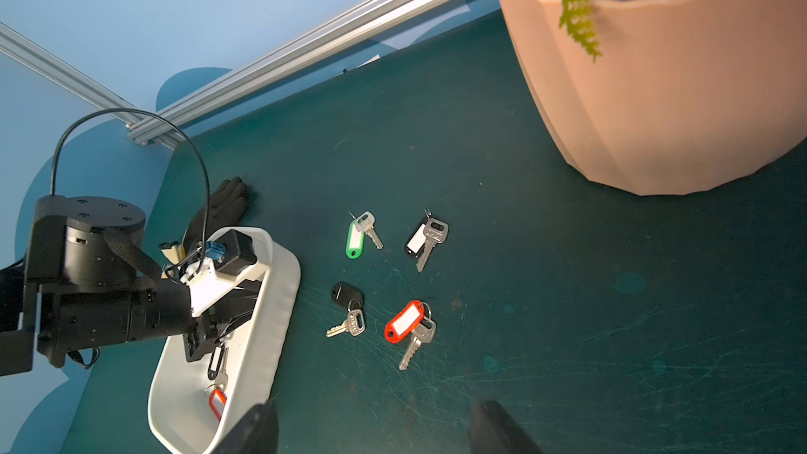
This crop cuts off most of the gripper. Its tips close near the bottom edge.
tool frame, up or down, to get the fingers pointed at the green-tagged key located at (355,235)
To aim directly at the green-tagged key located at (355,235), the end effector must shift, in its own frame, down.

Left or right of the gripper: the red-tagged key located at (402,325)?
Right, as far as I can tell.

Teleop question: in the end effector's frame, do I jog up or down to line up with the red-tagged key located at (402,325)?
To aim directly at the red-tagged key located at (402,325), the end effector must shift, in its own frame, down.

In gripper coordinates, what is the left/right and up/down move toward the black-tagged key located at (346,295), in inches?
The in-plane displacement from the gripper axis to the black-tagged key located at (346,295) amounts to 1.2in to the left and 4.7in down.

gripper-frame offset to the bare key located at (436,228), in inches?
In the end effector's own frame, reaching the bare key located at (436,228) takes a move of 2.7in to the right, 1.6in down and 9.7in forward.

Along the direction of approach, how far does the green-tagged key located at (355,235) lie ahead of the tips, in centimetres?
29.3cm in the pointing direction.

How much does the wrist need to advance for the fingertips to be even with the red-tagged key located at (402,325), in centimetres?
Roughly 18.9cm ahead of the tips.

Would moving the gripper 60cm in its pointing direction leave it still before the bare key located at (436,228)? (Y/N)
N

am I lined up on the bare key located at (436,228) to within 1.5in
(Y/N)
N

